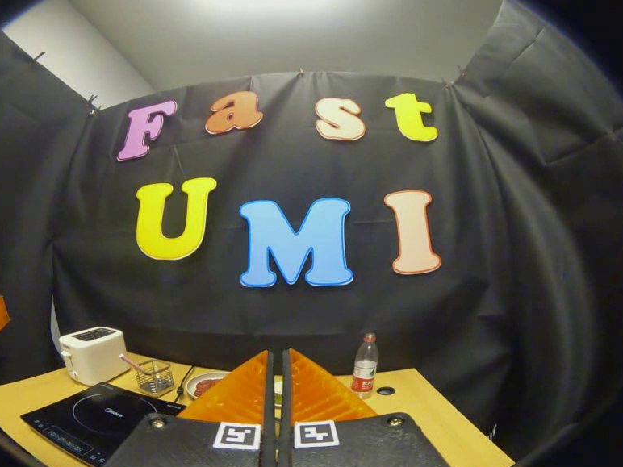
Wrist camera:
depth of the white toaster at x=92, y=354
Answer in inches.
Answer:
It's about 17.0in away.
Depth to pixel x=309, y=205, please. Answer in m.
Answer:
Close to 0.841m.
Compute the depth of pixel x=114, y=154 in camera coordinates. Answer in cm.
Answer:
Around 86.8cm.
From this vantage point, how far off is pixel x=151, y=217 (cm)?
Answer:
Somewhere near 83.1cm.
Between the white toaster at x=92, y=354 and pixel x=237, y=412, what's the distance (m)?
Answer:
The distance is about 0.718m.
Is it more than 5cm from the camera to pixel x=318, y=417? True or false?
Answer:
True.
